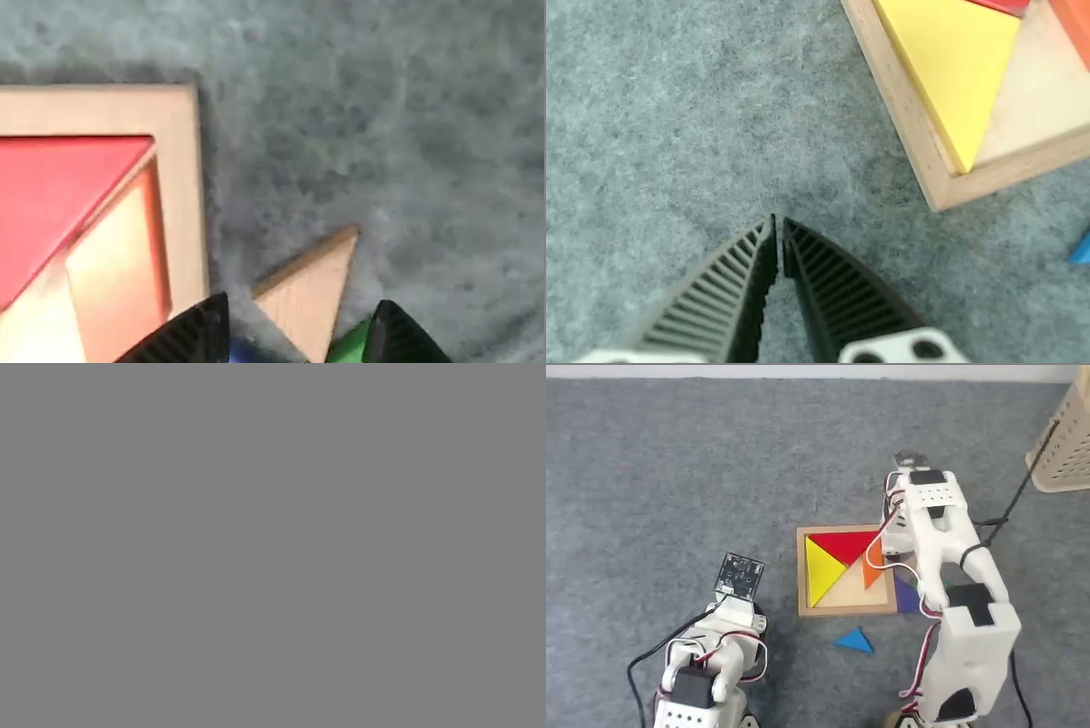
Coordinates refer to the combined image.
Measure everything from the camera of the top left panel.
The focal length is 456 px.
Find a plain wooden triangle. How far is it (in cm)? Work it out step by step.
Pixel: (310, 290)
Edges: (265, 278), (341, 298)
Apparent size = √((341 - 265)² + (298 - 278)²) = 79 px
Real size ≈ 2.2 cm
Depth = focal length × real size / apparent size = 456 × 2.2 / 79 = 12.7 cm
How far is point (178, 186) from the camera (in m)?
0.112
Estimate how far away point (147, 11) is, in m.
0.101
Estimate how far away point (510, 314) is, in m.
0.136
